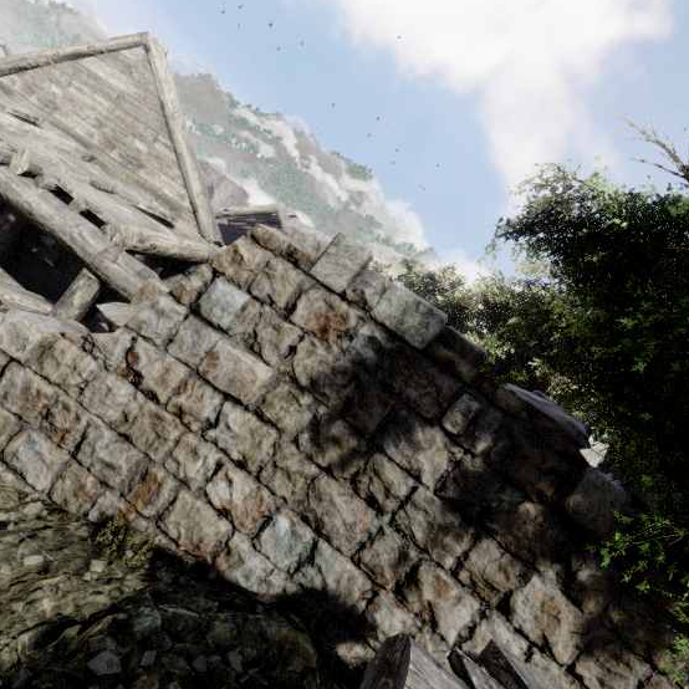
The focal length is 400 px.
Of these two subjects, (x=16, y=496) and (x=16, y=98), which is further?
(x=16, y=98)

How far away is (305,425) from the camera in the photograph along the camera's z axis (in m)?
3.32

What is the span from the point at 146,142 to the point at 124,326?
7.21m

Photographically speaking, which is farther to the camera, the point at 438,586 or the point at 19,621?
the point at 438,586

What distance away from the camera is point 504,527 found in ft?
10.1

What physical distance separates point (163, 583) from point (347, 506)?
1461mm

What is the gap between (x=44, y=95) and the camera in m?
9.38

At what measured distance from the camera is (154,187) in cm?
858

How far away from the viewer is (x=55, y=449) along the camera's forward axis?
3517 mm

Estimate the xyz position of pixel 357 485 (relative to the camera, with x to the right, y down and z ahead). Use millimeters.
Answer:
(103, 1131, 3238)

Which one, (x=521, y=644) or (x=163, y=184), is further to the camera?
(x=163, y=184)

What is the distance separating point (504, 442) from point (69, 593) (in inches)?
126

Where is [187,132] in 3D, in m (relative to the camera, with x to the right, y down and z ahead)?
(-3.53, -4.76, 8.70)

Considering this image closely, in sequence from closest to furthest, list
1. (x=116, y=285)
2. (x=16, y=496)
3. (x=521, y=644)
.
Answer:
(x=521, y=644) < (x=16, y=496) < (x=116, y=285)

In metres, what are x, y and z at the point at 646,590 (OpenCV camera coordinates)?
(2.06, 1.68, 2.83)

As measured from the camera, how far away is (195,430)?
134 inches

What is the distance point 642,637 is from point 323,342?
10.2ft

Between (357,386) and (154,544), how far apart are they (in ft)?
6.87

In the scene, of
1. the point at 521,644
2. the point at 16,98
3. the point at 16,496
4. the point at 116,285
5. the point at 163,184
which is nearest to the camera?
the point at 521,644

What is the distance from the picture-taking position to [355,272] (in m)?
3.35

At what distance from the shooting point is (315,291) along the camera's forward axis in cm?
339

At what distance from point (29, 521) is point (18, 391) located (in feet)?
3.81

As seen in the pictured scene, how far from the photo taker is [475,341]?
15.5 metres
